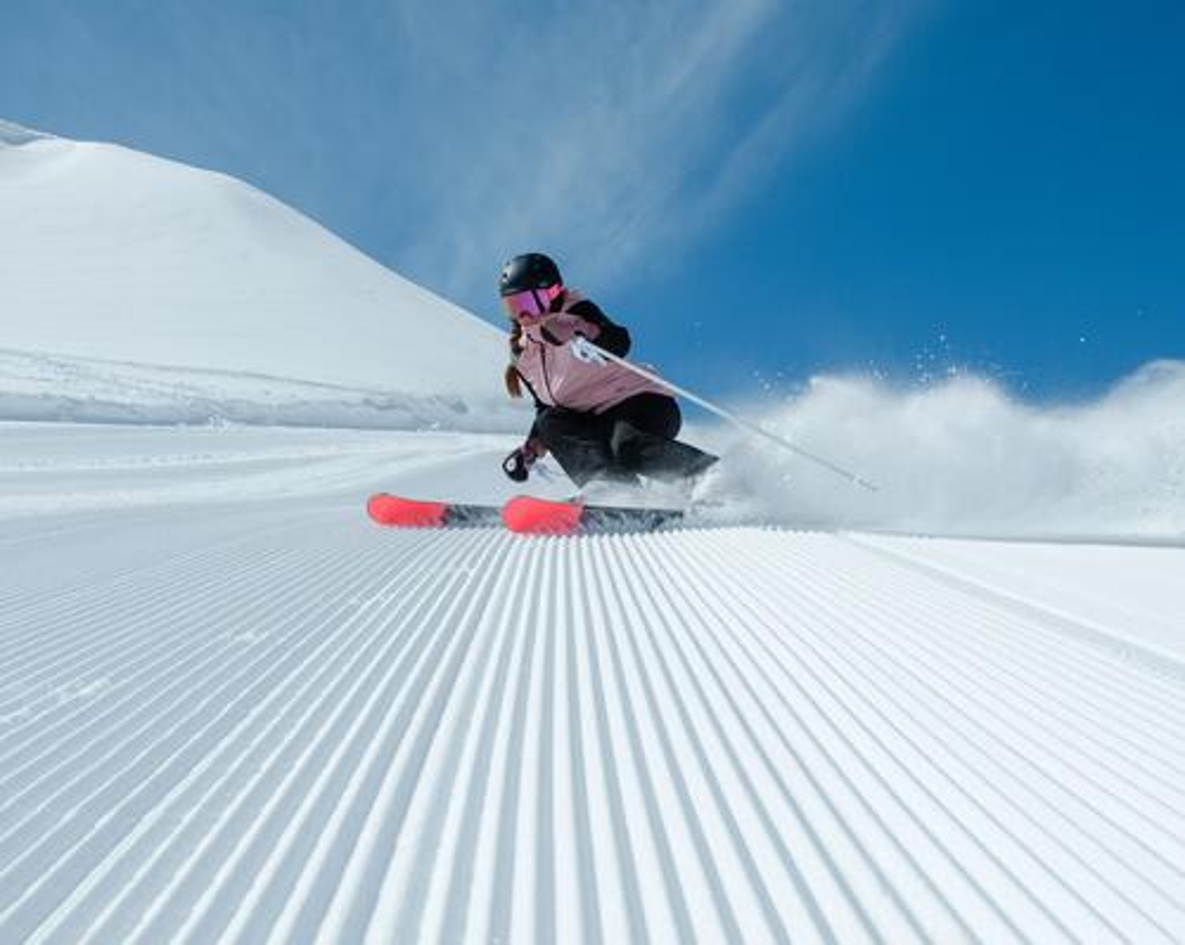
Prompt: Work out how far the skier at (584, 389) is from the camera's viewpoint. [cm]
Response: 370cm

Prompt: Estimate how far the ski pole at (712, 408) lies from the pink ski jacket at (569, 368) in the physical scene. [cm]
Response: 57cm

